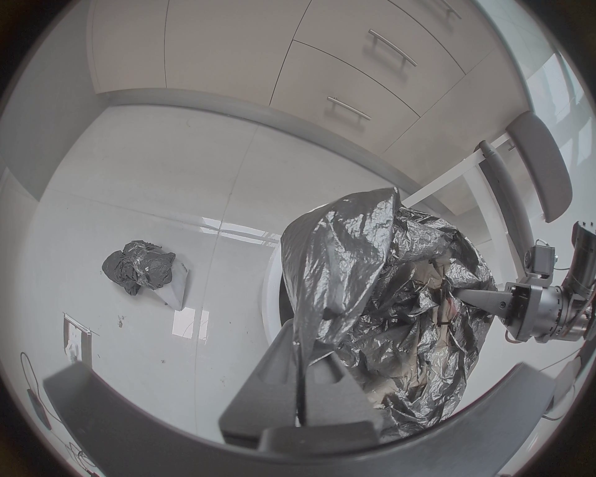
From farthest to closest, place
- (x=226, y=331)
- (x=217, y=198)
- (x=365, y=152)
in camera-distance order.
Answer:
(x=365, y=152) → (x=217, y=198) → (x=226, y=331)

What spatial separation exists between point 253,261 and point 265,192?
20.1cm

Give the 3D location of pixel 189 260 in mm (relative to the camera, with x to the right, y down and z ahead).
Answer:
(-244, 49, 316)

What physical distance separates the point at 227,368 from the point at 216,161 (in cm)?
53.8

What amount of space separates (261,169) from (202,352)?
1.656ft

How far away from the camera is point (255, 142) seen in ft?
1.61

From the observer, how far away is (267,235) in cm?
40.5

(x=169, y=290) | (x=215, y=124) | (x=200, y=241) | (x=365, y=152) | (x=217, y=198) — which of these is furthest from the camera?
(x=365, y=152)

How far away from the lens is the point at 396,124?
1.376 feet

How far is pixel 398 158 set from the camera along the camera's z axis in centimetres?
54.7

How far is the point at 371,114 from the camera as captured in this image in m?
0.41

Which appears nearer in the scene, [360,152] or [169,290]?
[169,290]

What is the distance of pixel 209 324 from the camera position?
29.0 centimetres

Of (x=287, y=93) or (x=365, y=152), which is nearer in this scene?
(x=287, y=93)

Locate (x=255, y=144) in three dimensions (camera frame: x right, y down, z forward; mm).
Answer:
(-145, -322, 490)

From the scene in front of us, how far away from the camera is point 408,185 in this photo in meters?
0.70

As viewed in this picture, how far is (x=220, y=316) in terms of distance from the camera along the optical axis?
0.30 m

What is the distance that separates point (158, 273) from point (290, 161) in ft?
1.62

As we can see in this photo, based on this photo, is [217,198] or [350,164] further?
[350,164]

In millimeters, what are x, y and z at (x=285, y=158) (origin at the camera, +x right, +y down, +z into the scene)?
(-43, -273, 515)

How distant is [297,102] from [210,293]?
58.1 cm

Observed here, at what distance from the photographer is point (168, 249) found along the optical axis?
30.3cm

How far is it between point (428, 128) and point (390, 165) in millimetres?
229
